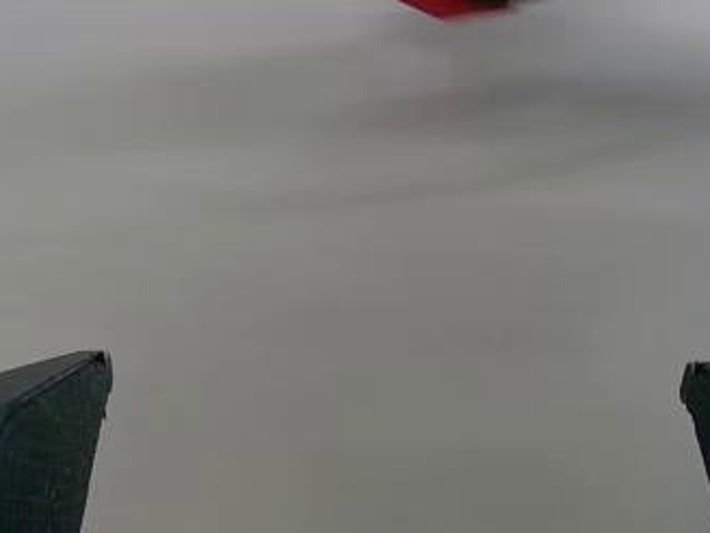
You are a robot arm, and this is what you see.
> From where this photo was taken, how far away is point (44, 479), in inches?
3.1 inches
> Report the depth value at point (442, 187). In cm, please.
24.3 centimeters
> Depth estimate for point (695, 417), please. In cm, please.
10.2 centimeters
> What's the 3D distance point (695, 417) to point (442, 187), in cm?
14.7 centimeters
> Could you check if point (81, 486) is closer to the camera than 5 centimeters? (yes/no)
No
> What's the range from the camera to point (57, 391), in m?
0.084 meters
